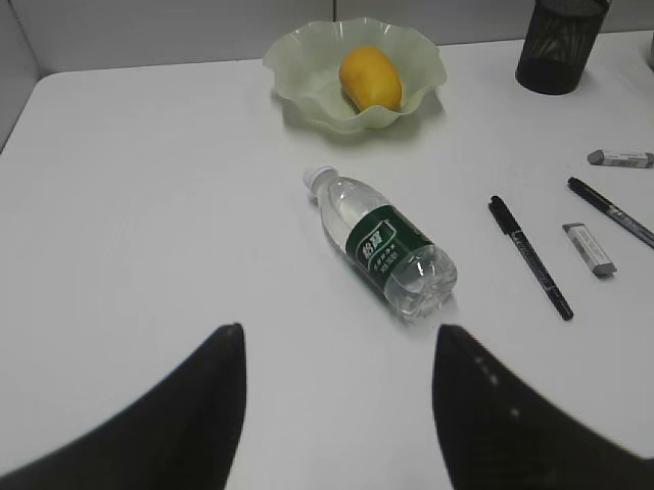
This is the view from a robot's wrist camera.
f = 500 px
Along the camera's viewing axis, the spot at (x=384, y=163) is 21.3 in out.
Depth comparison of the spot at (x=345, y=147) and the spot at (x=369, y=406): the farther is the spot at (x=345, y=147).
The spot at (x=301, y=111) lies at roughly 22.9 in from the camera.
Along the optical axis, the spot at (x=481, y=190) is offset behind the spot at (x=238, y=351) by 15.8 in.
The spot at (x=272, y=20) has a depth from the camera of 26.5 in.
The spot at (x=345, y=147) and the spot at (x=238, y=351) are 18.5 in apart.
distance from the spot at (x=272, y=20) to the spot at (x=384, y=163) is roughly 11.0 in
